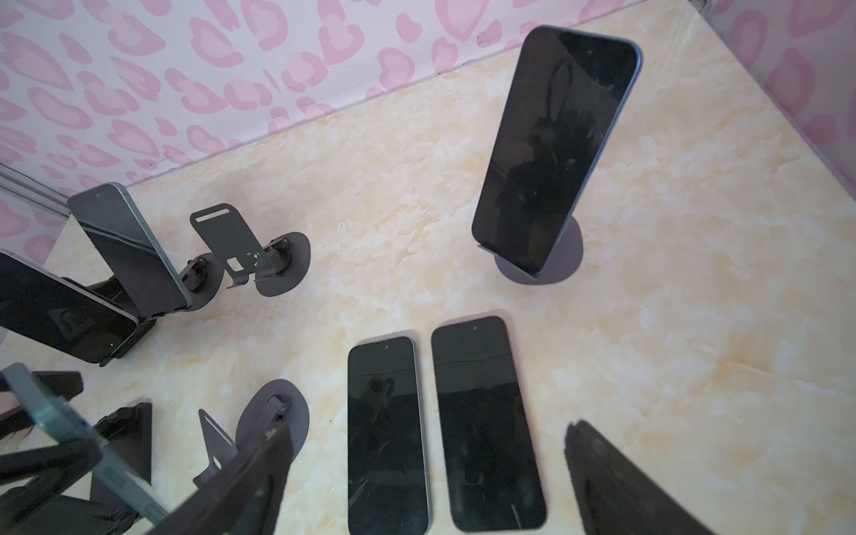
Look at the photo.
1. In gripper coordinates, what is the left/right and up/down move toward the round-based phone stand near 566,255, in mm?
137 mm to the right; 30 mm down
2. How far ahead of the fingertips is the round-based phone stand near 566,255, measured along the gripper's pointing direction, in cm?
19.6 cm
